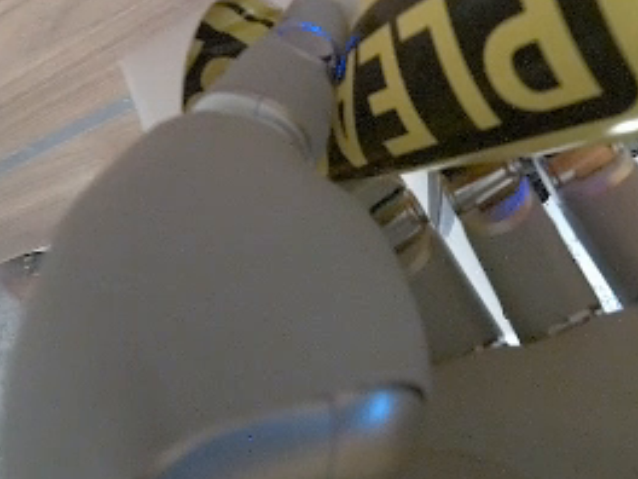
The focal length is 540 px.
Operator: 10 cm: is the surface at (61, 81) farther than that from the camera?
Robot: yes
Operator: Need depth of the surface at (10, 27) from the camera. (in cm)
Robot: 22.7 cm
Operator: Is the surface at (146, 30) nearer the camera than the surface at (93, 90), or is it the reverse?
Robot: the surface at (146, 30)
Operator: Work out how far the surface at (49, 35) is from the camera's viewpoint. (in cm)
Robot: 24.0 cm
